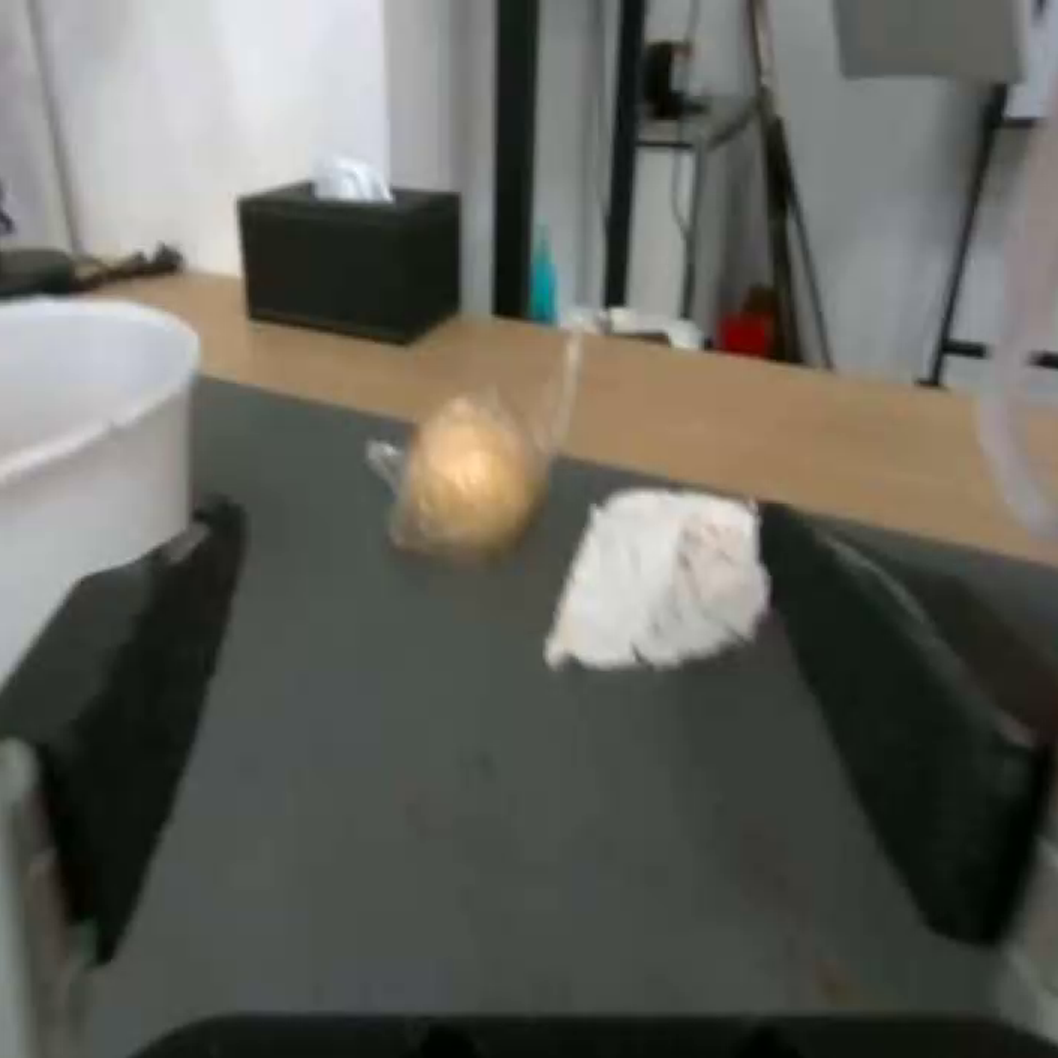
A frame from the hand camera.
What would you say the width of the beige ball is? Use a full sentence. From the image, the width of the beige ball is estimated at 7.7 cm.
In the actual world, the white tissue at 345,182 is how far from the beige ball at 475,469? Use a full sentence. The distance separating the white tissue at 345,182 and the beige ball at 475,469 is roughly 43.8 cm.
